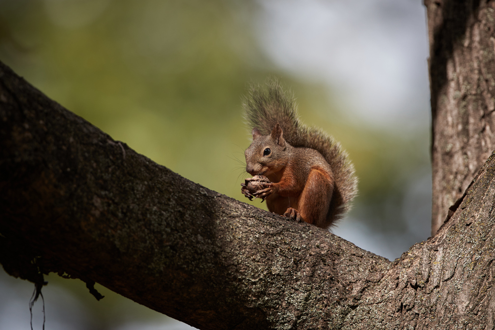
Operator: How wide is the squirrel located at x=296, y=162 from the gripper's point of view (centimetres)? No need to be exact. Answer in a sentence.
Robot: Width-wise, the squirrel located at x=296, y=162 comes in at 14 centimetres.
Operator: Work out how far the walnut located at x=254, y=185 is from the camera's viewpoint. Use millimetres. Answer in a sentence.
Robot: The distance from the camera to the walnut located at x=254, y=185 is 657 millimetres.
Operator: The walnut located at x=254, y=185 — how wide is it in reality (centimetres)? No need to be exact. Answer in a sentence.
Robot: The breadth of the walnut located at x=254, y=185 is about 3 centimetres.
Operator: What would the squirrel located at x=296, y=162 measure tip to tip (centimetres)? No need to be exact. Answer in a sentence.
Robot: The length of the squirrel located at x=296, y=162 is about 21 centimetres.
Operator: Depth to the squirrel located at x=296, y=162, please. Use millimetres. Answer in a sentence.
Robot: The camera sees the squirrel located at x=296, y=162 at a depth of 724 millimetres.
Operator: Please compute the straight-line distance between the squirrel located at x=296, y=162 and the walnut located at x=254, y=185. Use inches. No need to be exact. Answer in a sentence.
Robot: Taking depth into account, the squirrel located at x=296, y=162 and the walnut located at x=254, y=185 are 4 inches apart.
